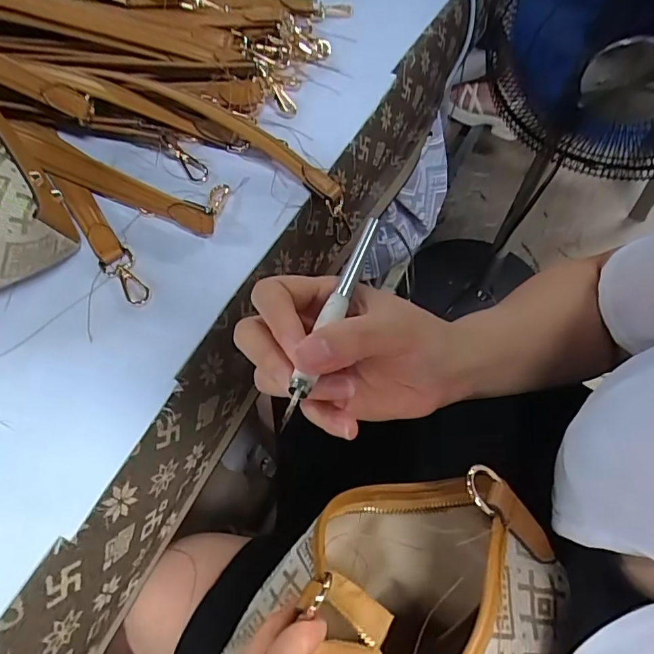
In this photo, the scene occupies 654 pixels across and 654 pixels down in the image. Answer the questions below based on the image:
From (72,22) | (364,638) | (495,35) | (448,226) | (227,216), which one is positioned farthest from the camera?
(448,226)

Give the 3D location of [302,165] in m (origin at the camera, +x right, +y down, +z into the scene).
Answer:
(-0.019, -0.122, 0.367)

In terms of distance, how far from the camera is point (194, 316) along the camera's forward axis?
0.32m

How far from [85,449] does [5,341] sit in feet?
0.31

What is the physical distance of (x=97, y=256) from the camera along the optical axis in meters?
0.33

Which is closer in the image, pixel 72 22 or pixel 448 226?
pixel 72 22

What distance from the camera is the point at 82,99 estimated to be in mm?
366

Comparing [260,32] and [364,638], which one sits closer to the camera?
[364,638]

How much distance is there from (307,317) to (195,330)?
0.09 meters

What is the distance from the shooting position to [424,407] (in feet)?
0.90

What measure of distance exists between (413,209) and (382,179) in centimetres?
9.7

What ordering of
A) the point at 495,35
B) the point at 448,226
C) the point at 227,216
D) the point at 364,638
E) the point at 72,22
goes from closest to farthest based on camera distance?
the point at 364,638 → the point at 227,216 → the point at 72,22 → the point at 495,35 → the point at 448,226

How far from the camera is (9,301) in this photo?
32.2 centimetres

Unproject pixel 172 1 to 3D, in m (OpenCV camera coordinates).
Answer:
(-0.137, -0.289, 0.428)

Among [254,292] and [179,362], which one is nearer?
[254,292]

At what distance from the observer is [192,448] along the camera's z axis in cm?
33.3

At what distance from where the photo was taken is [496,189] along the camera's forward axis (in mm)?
1364

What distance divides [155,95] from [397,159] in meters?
0.26

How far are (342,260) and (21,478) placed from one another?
32.2 cm

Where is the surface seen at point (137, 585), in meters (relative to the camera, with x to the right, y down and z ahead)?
(-0.138, 0.188, 0.352)

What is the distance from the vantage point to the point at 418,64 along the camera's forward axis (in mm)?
467

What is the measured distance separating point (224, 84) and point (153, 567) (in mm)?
385

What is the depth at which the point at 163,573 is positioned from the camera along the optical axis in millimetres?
360
